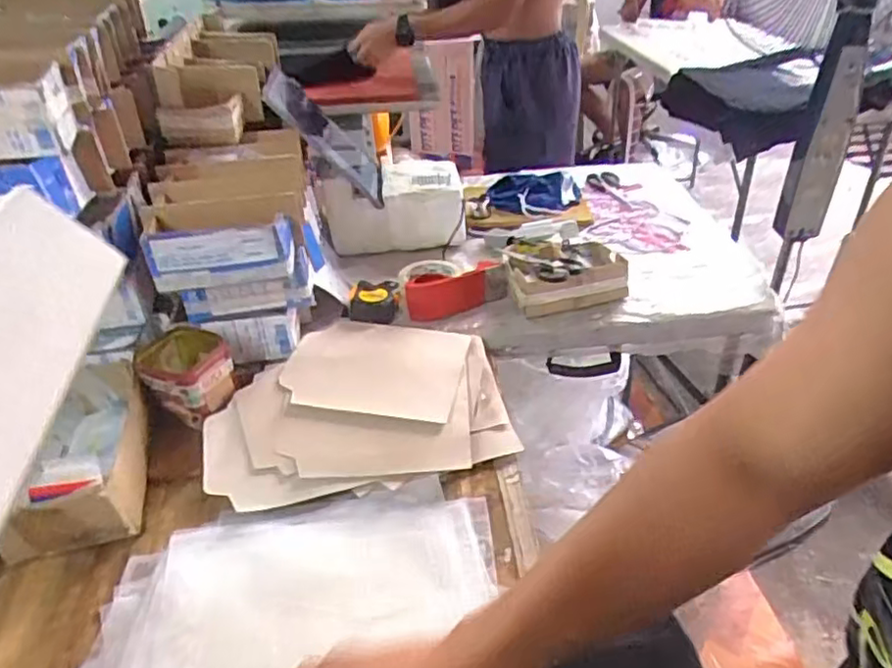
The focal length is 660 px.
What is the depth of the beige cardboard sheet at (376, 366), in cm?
88.4
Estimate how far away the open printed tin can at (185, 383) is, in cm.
82.9
